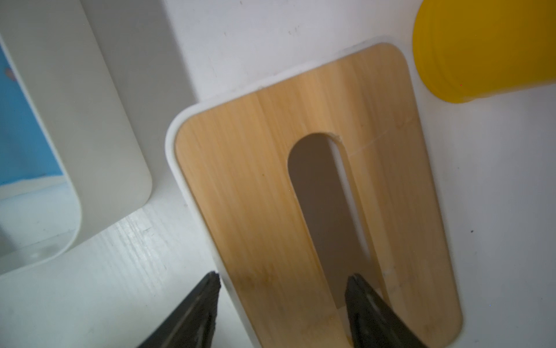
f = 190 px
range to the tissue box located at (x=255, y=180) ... 0.087 m
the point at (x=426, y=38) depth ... 0.144 m
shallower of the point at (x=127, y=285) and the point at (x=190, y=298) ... The point at (x=190, y=298)
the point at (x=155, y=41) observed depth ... 0.123 m
